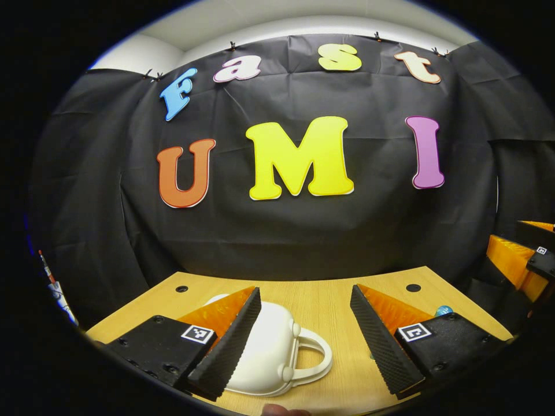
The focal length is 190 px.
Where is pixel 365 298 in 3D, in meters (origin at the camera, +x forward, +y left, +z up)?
(0.099, -0.056, -0.070)

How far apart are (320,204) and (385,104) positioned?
486 millimetres

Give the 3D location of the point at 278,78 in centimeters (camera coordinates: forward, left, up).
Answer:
(53.9, 2.4, 56.1)

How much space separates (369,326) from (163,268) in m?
0.906

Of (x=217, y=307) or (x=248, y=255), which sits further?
(x=248, y=255)

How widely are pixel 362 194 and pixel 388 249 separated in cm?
23.4

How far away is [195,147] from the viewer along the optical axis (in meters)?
0.621

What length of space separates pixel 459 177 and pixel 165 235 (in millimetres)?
1194

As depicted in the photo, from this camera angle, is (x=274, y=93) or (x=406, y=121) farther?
(x=274, y=93)

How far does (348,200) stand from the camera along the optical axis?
1.707 feet

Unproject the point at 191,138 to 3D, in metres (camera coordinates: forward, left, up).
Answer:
(0.625, 0.355, 0.308)

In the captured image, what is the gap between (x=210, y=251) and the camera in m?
0.631

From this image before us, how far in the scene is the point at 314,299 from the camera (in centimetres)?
46.7

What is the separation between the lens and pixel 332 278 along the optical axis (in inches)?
22.02

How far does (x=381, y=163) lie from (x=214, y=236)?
621 mm

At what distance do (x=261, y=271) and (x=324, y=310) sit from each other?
271 mm

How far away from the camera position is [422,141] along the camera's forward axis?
1.455ft

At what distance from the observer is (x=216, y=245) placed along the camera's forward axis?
62.3cm

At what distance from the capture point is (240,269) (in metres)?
0.616

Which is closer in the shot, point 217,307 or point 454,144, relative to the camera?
point 217,307

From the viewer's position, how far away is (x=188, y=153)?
62.9 cm
